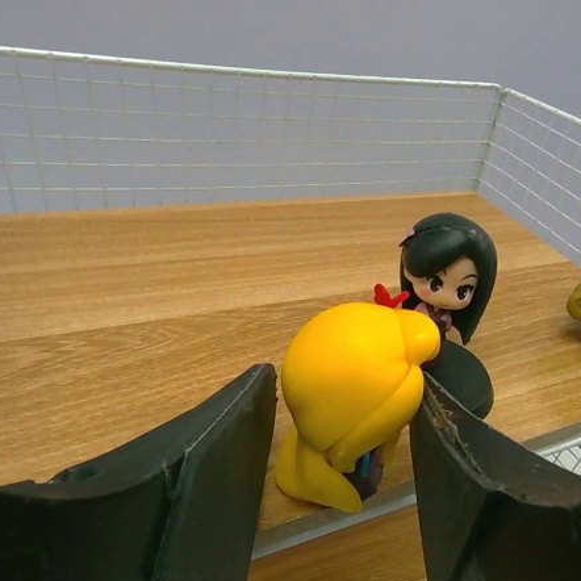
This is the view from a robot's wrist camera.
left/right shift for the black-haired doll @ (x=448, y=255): 3.4 centimetres to the right
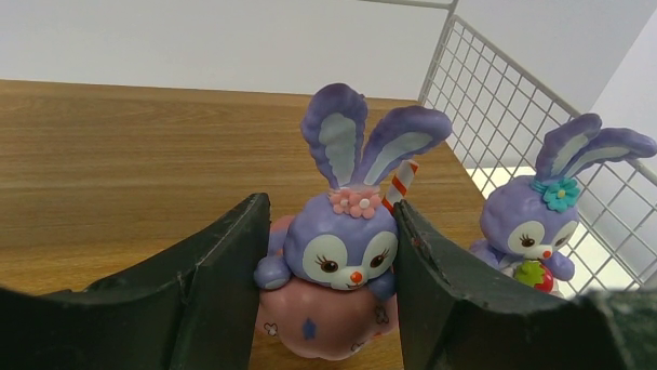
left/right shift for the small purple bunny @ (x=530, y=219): 7.2 centimetres to the right
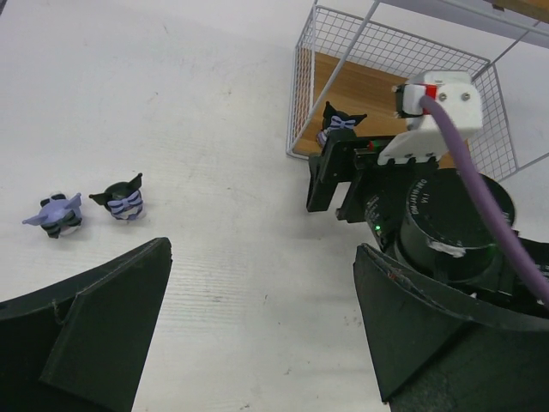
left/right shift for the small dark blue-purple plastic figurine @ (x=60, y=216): 19.3 centimetres to the left
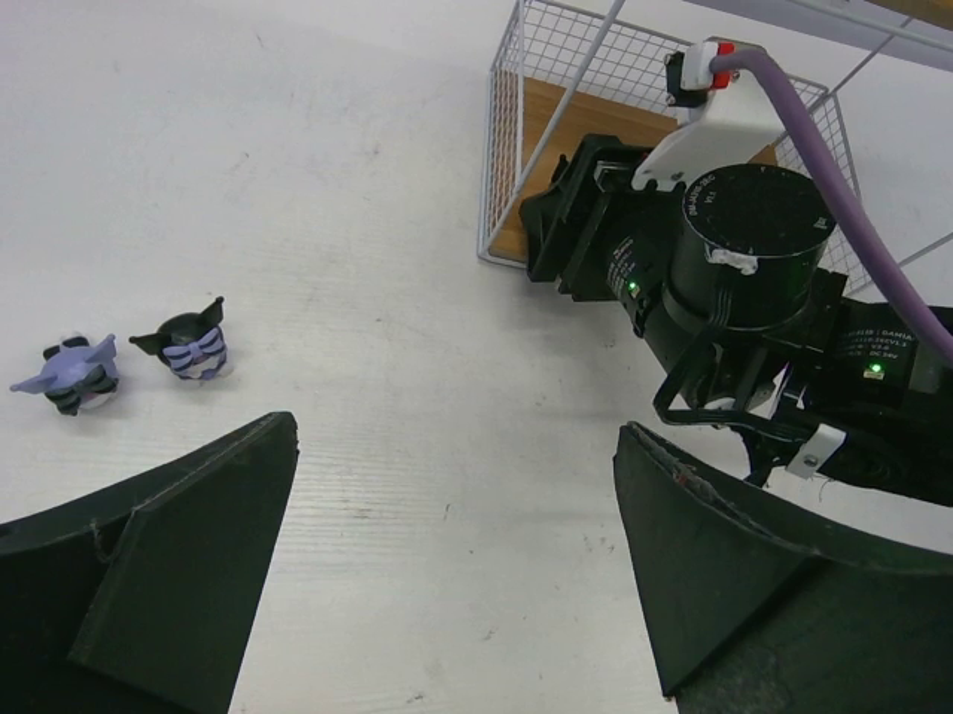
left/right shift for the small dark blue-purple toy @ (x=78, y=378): 20.3 centimetres to the left
